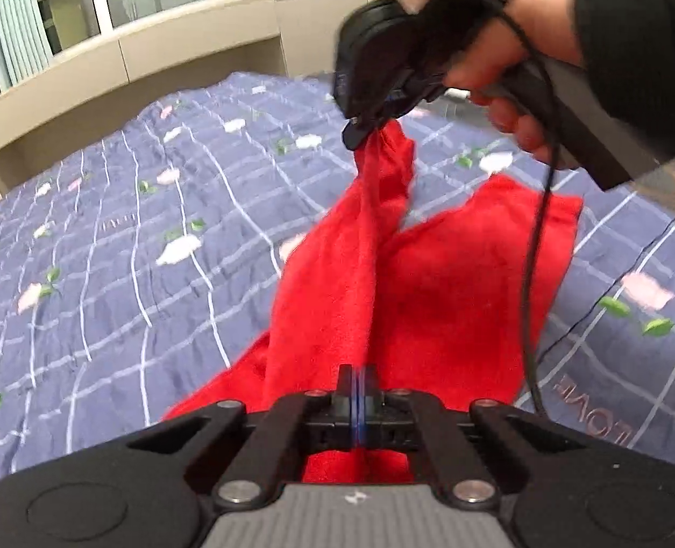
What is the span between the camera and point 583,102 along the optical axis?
0.415ft

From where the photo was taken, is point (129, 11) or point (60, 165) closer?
point (60, 165)

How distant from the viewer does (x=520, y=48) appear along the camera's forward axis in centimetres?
14.0

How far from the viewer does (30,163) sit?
135.8 centimetres

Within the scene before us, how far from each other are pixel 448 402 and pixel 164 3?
2430 mm

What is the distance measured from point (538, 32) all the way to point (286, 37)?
5.557ft

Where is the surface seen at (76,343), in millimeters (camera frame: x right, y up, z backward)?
(-240, -62, -306)

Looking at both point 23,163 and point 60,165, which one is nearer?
point 60,165

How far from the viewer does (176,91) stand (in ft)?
4.933

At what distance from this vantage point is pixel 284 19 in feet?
4.779

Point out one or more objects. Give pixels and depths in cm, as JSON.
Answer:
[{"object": "bed", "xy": [112, 229], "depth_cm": 47.6}, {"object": "red pants", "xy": [407, 283], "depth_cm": 27.1}]

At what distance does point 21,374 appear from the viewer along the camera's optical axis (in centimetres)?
27.9

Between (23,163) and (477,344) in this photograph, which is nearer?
(477,344)

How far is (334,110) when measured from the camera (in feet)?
2.114

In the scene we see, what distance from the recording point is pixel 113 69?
1219 millimetres

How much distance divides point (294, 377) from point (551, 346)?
15.1cm

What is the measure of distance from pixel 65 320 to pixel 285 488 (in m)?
0.381

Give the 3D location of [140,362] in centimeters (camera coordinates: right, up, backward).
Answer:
(-15.2, -6.7, -27.5)
